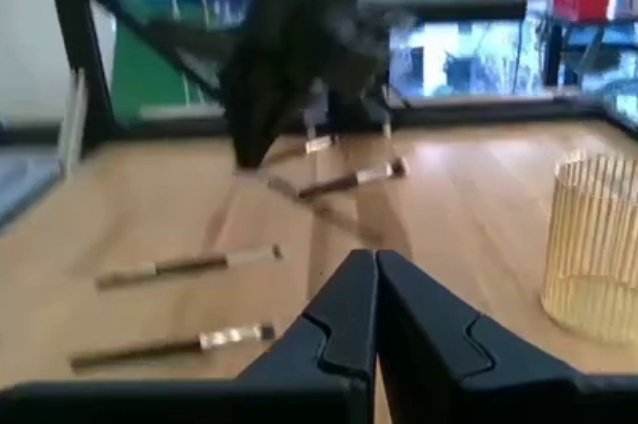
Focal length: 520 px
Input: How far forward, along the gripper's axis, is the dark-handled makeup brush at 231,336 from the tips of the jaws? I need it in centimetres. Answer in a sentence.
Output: Ignoring sideways offset, the dark-handled makeup brush at 231,336 is ahead of the fingertips along the tool axis by 20.0 cm.
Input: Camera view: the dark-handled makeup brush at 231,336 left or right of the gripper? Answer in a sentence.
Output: From the hand's current position, the dark-handled makeup brush at 231,336 is to the left.
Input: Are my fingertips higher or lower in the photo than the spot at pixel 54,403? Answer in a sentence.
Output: The fingertips are higher in the photo.
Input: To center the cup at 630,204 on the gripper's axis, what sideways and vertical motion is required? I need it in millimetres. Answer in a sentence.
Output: To center the cup at 630,204 on the tool axis, the gripper moves 162 mm right and 64 mm down.
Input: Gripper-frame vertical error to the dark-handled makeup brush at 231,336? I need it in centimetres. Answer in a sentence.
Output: In gripper coordinates, the vertical correction needed to align with the dark-handled makeup brush at 231,336 is 17.0 cm down.
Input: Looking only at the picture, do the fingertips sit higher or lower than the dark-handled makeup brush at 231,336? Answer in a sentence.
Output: The fingertips are higher in the picture.
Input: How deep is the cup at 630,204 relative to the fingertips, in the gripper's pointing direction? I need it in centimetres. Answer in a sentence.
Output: To be level with the cup at 630,204, the gripper must still advance 18.2 cm.
